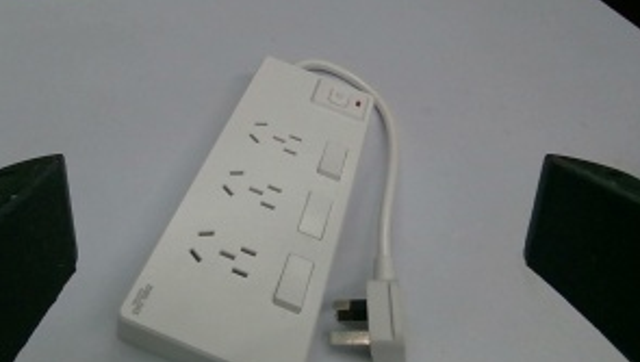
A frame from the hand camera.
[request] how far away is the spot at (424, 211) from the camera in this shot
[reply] 0.319 meters
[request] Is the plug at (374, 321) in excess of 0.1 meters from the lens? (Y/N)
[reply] Y
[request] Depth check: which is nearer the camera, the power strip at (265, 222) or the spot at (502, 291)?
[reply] the power strip at (265, 222)
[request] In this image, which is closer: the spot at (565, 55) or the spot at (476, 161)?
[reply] the spot at (476, 161)
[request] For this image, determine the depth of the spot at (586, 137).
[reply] 0.420 meters
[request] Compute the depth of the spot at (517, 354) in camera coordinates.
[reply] 0.274 meters
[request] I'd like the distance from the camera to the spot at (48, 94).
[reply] 0.289 meters
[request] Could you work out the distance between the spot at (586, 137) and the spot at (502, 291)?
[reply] 0.198 meters
